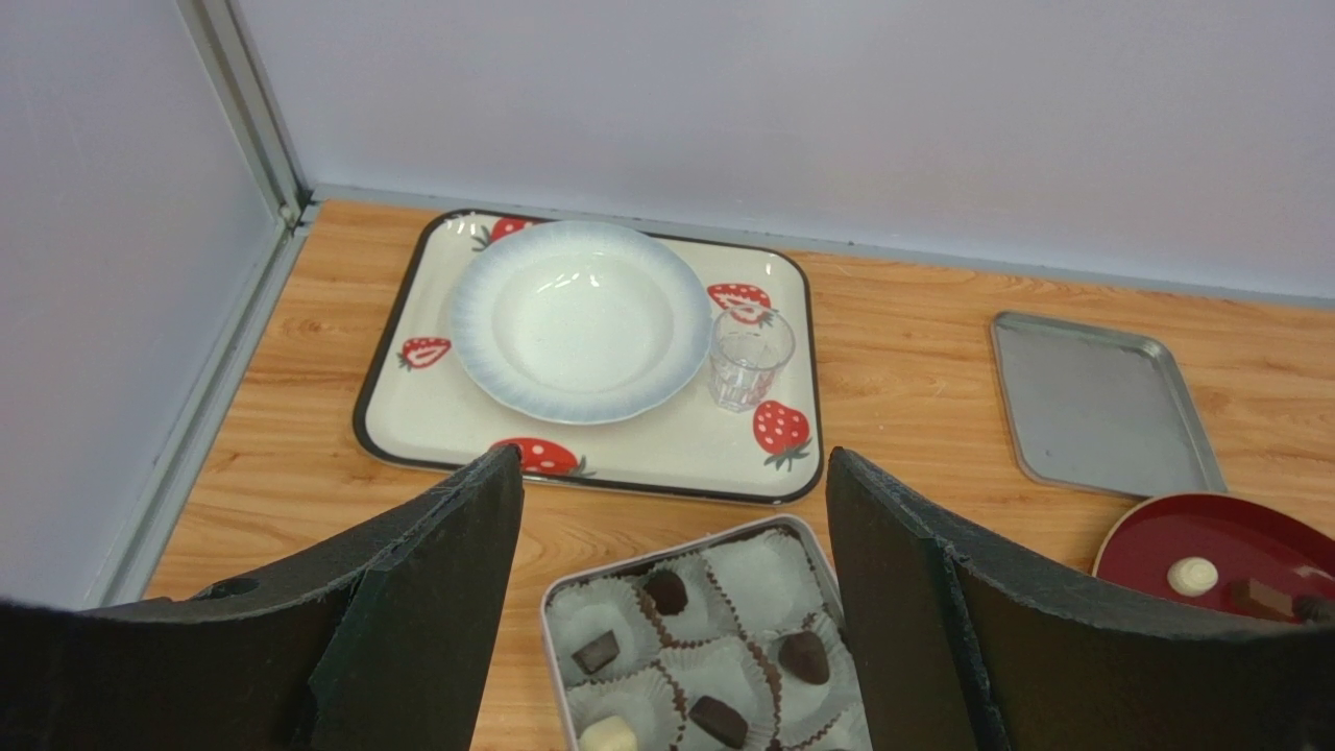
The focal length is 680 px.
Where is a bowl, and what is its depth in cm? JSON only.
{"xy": [580, 321], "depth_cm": 57.0}
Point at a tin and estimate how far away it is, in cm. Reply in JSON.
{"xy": [550, 642], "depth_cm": 39.8}
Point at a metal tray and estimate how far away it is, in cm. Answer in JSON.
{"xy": [1105, 400], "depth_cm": 62.4}
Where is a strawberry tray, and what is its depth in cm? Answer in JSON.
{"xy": [627, 446], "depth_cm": 52.5}
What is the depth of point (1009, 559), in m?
0.086
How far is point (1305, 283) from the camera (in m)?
0.742
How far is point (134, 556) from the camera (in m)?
0.466
